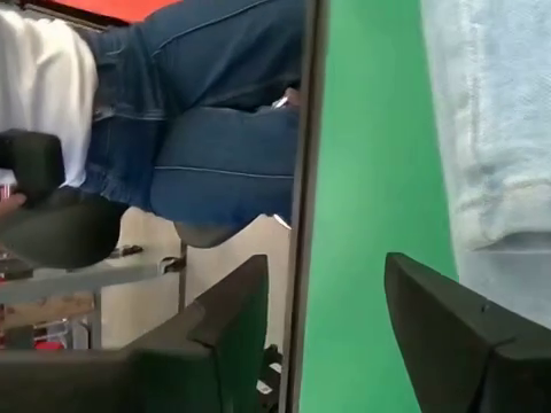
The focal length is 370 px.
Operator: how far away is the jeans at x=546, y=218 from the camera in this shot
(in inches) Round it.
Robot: 5 inches.
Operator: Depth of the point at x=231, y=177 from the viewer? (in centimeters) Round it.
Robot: 52 centimeters.
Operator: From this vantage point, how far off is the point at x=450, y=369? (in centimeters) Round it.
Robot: 7 centimeters.
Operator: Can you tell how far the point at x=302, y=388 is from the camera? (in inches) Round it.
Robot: 9 inches.
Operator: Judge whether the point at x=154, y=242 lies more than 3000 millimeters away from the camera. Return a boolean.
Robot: False
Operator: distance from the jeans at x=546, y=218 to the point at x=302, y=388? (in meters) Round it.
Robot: 0.18 meters.
